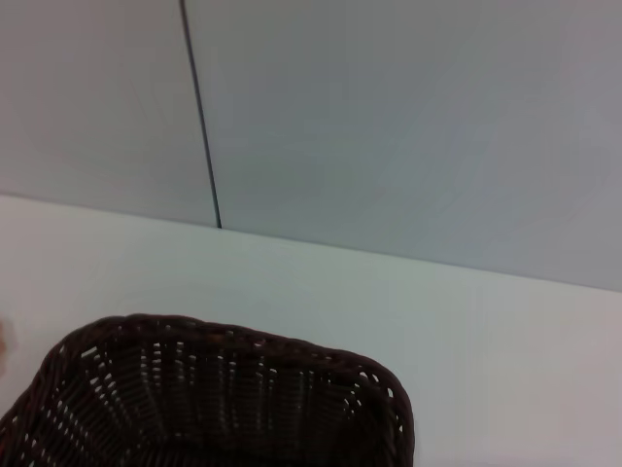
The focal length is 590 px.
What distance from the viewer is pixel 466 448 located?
0.389m

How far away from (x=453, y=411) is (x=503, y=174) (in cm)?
16.8

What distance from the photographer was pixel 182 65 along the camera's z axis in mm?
404

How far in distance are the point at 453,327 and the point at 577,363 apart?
9.1 cm

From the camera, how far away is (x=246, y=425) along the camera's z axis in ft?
1.198

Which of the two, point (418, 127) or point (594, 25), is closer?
point (594, 25)

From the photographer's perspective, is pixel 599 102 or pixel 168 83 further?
pixel 168 83

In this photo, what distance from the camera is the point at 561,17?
32.8 cm

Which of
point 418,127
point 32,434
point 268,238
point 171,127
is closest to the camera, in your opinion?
point 32,434

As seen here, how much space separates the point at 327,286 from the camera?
47.9 centimetres

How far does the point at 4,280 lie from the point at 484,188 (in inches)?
14.97

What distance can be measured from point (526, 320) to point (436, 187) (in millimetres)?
128

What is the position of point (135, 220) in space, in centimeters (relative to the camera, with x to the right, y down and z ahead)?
(-16.2, -1.3, 52.7)

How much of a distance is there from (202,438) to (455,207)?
0.243 metres

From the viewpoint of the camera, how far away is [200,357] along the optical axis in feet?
1.104

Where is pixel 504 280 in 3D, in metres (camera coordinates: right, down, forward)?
(0.155, 0.038, 0.488)

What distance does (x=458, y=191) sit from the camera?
0.435m

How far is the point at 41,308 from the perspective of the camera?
456 millimetres

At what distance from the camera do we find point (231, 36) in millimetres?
379

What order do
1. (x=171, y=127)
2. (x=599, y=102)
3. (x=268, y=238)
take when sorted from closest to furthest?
(x=599, y=102) → (x=171, y=127) → (x=268, y=238)

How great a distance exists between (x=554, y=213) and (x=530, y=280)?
7.7cm

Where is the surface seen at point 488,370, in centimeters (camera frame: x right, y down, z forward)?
(12.4, 9.8, 43.0)

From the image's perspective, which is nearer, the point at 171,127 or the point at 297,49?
the point at 297,49
